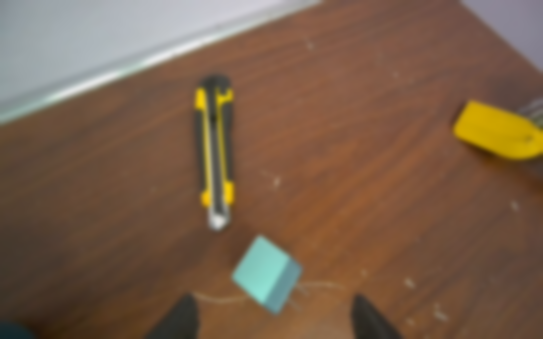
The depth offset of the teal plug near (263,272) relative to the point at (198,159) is -6 cm.
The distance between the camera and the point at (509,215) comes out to 24 cm.
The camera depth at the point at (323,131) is 25 cm.
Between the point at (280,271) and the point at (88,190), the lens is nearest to the point at (280,271).
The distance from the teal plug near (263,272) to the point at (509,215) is 29 cm.
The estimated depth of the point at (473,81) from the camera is 31 cm.
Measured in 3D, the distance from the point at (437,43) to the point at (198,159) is 40 cm.
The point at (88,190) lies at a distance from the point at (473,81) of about 51 cm.
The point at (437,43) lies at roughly 34 cm from the camera.
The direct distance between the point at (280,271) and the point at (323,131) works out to 16 cm.
